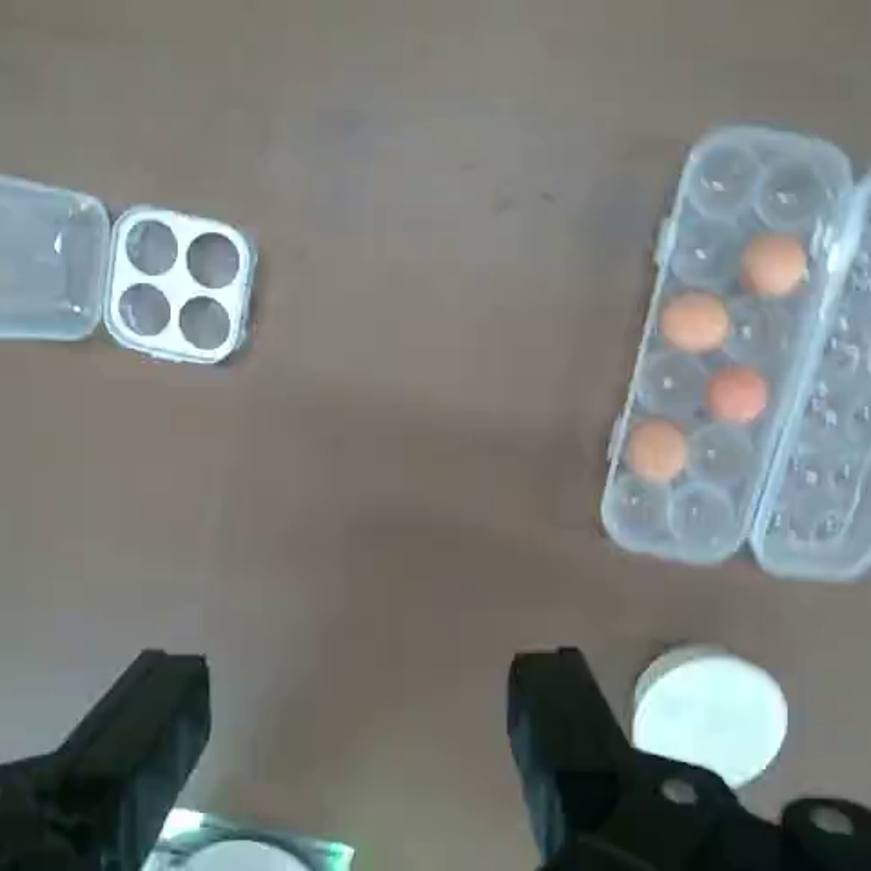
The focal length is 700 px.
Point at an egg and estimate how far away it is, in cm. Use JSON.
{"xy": [775, 254], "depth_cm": 47.0}
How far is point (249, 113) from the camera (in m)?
0.515
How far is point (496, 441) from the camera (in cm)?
55.8
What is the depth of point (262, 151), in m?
0.521
